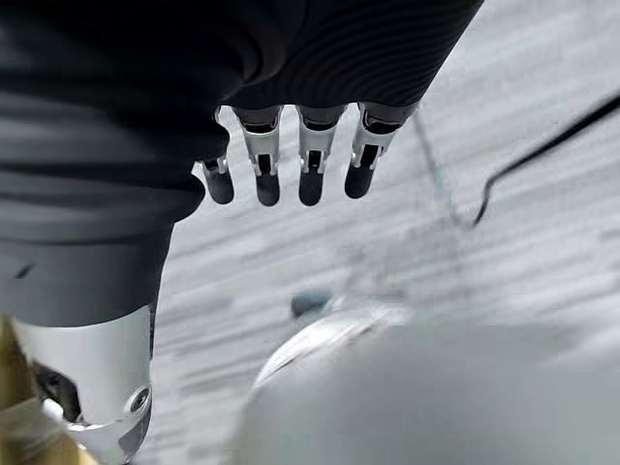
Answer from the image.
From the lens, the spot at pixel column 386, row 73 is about 3.0 inches away.
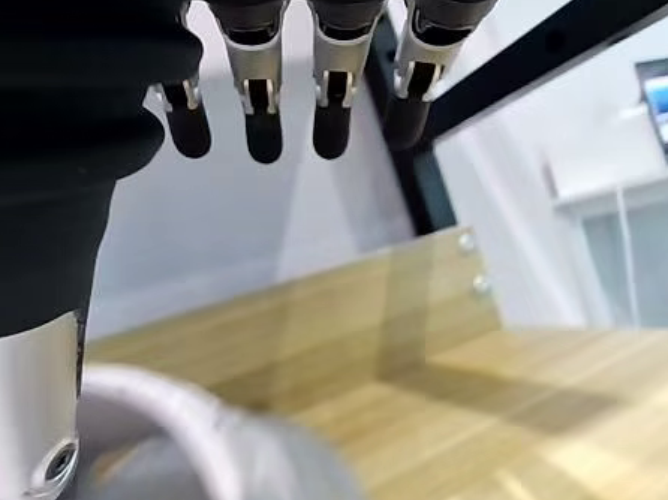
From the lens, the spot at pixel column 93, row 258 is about 2.6 inches away.
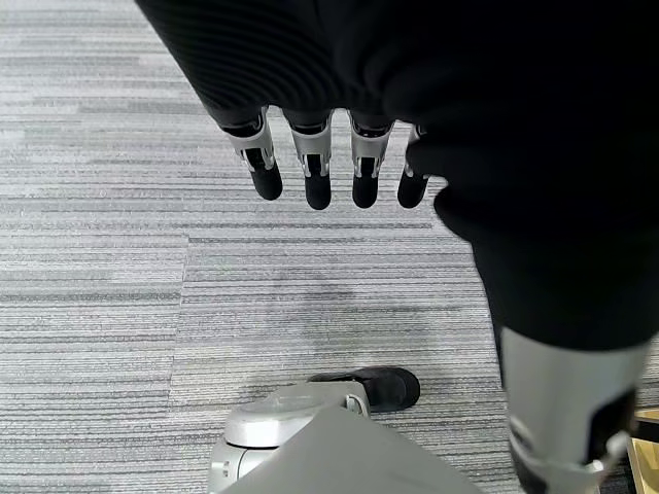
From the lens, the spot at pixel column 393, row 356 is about 19.8 inches away.
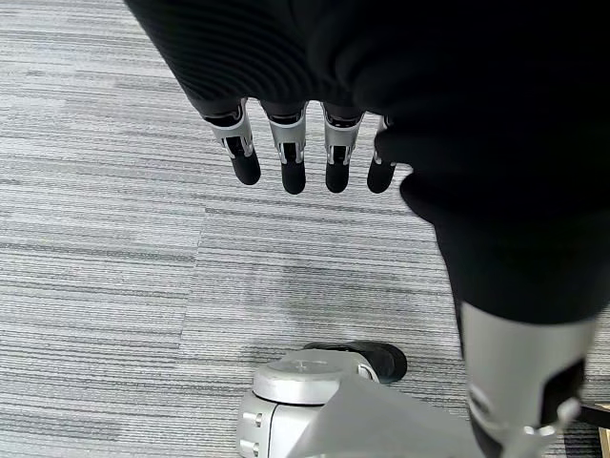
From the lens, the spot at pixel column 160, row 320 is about 19.5 inches away.
